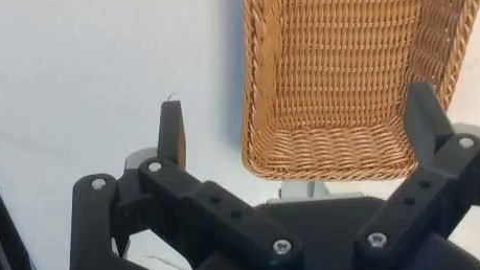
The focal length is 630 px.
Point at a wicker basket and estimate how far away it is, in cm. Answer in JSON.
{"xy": [357, 15], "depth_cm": 58.0}
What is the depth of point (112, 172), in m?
0.753
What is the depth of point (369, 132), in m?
0.678
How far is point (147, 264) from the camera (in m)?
0.880
